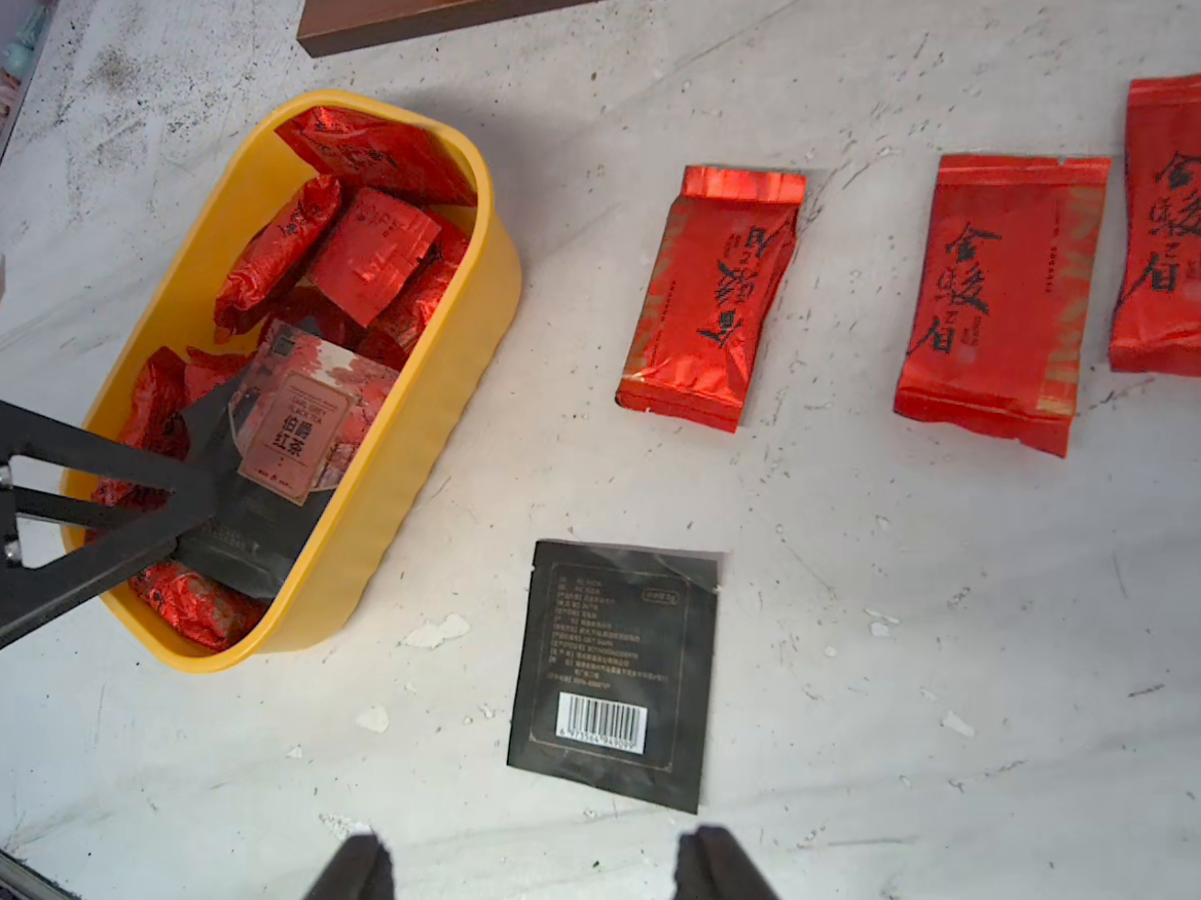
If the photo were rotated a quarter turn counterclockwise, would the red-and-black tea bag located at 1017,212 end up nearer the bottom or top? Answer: top
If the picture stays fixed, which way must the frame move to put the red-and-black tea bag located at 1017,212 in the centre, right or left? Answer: right
